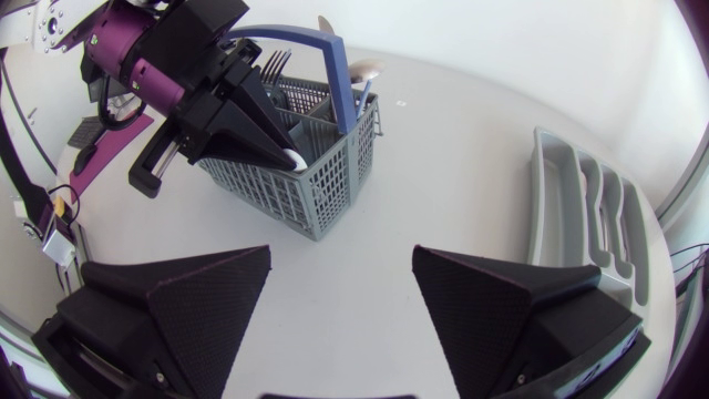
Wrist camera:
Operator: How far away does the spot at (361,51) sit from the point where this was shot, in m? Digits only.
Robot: 0.694
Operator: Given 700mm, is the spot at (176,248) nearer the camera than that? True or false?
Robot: true
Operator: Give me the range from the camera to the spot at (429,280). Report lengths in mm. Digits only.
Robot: 90
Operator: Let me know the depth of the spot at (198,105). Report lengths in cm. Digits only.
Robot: 13.8
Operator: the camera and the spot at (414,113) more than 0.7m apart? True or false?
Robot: false
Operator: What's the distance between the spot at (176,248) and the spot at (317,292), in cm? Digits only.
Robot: 21.2
